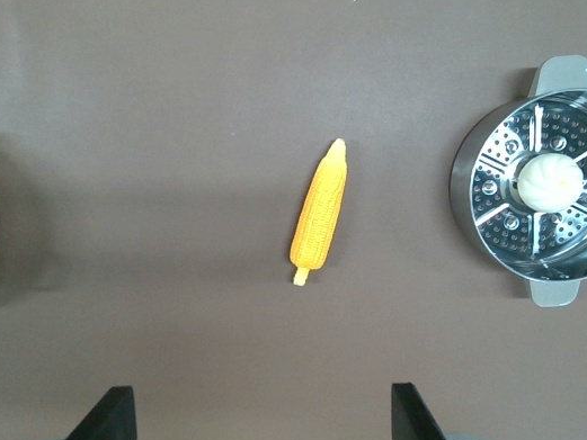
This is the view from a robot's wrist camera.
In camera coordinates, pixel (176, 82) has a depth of 0.598 m.
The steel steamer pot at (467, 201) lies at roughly 0.550 m from the camera.
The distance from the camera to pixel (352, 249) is 0.634 m.
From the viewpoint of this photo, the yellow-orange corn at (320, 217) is 0.590 m away.
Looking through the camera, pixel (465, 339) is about 0.652 m away.
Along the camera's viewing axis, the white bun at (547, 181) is 0.561 m out.
